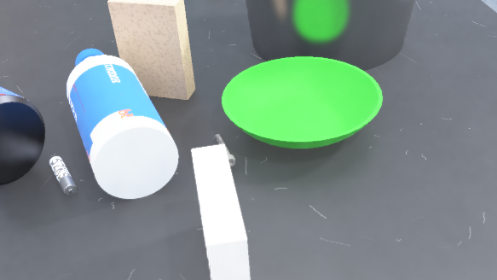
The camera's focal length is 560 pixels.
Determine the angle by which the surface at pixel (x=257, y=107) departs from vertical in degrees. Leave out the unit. 63
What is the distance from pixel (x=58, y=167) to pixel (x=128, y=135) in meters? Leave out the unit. 0.09
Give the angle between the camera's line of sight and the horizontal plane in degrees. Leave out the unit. 36
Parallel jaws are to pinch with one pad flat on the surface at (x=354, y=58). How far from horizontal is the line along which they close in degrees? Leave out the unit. 7
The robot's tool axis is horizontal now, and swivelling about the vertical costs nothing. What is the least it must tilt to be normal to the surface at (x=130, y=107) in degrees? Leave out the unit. 76
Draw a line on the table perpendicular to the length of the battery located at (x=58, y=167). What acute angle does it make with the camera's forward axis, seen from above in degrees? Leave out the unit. 60
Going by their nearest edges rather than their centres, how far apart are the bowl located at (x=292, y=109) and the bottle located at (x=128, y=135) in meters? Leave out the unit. 0.05
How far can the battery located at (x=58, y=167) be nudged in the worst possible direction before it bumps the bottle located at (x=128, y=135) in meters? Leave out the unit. 0.02
